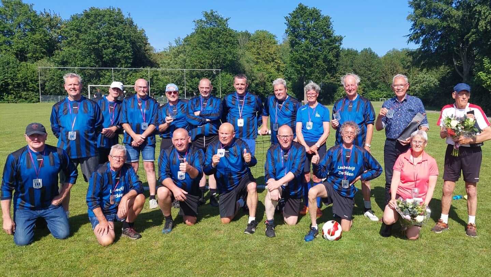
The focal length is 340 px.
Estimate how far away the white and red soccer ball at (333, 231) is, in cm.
466.0
